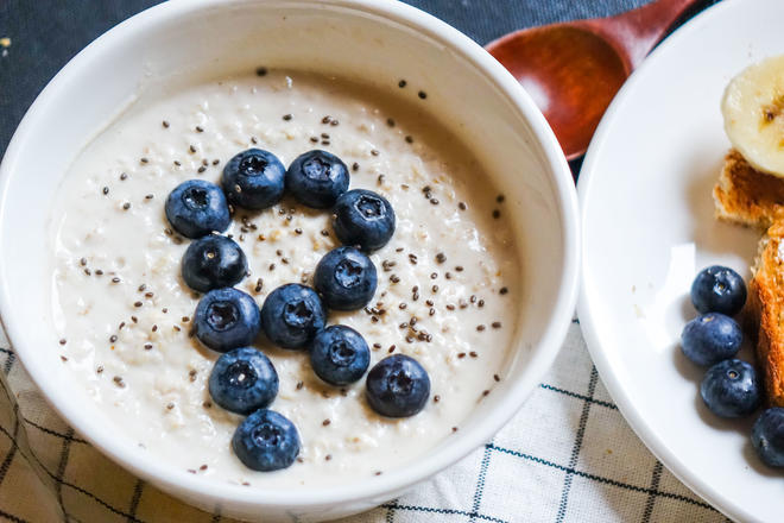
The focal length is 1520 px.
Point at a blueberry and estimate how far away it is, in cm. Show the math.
Pixel: (244, 380)
Opposite edges: (209, 384), (277, 377)
Apparent span = sqrt((277 - 209)^2 + (384 - 377)^2) = 68 px
Actual span ≈ 1.6 cm
Depth = focal length * actual span / apparent span = 1520 * 1.6 / 68 = 35.8 cm
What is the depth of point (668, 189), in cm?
45.6
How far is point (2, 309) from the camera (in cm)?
35.5
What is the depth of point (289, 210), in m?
0.388
